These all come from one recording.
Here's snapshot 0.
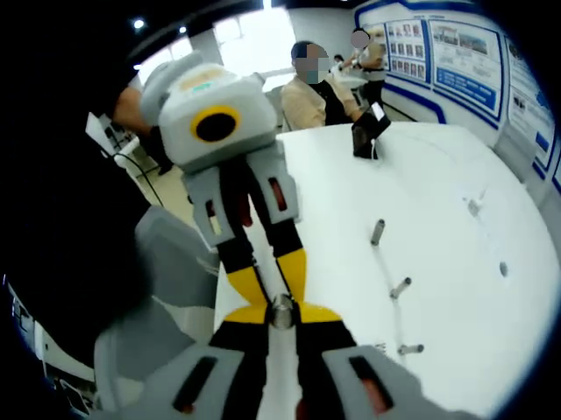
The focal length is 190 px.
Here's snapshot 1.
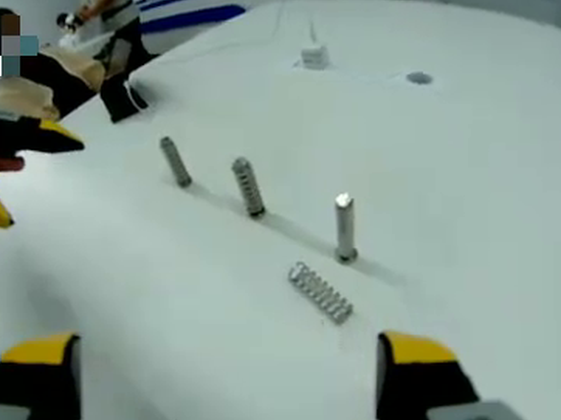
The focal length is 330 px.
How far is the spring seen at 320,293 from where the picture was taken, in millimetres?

215 millimeters.

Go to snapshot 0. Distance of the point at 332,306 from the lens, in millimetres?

240 millimeters.

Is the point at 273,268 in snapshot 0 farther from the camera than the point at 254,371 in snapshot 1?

Yes.

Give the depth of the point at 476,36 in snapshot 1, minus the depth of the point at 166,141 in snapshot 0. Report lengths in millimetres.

429 millimeters.

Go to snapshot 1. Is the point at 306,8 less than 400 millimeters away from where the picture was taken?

No.

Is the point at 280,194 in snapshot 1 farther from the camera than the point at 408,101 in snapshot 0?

No.

